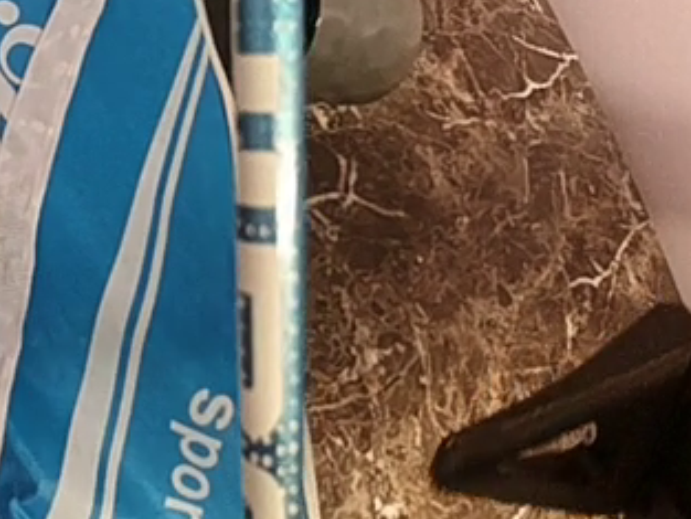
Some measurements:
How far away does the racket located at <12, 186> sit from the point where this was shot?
22.9 centimetres

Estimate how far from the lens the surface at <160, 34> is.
29.2 centimetres

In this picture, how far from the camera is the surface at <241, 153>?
7.2 centimetres

